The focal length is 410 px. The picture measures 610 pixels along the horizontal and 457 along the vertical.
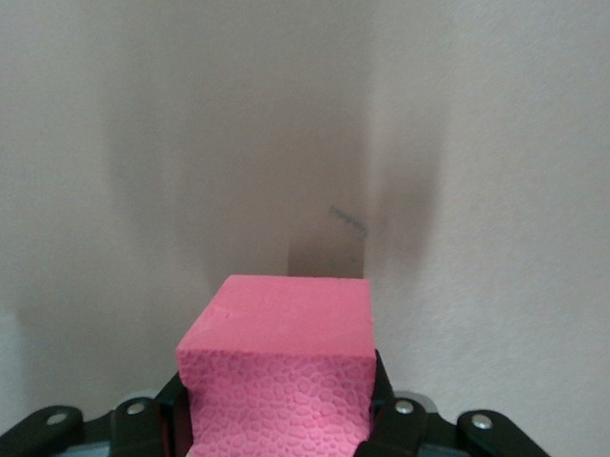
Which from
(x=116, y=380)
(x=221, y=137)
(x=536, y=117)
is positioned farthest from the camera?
(x=116, y=380)

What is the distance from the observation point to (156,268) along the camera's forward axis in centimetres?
20.2

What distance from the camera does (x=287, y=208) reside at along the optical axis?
0.184 meters

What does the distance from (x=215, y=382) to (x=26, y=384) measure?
178mm

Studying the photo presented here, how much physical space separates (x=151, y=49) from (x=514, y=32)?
5.85 inches

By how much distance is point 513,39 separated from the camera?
0.154 metres

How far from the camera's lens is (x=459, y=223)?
0.565 feet

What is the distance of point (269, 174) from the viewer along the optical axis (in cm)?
18.3

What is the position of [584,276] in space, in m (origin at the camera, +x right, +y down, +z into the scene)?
(0.116, 0.020, 0.167)

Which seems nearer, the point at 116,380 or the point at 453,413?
the point at 453,413

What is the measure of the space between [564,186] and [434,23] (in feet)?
0.270

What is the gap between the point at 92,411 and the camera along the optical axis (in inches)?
8.97

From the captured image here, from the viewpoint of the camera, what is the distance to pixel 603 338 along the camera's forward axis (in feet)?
0.562

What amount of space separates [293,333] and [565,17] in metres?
0.150

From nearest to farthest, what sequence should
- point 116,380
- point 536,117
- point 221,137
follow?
point 536,117
point 221,137
point 116,380

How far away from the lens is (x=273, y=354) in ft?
0.377

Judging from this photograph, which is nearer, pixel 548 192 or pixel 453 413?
pixel 548 192

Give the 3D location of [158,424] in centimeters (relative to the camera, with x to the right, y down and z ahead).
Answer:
(-3.8, 5.0, 10.6)

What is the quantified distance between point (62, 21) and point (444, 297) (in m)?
0.210

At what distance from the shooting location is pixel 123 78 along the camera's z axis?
186mm

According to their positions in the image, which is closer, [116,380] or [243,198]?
[243,198]

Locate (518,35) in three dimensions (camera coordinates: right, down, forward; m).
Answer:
(0.081, -0.073, 0.153)

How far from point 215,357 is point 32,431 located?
0.047 metres
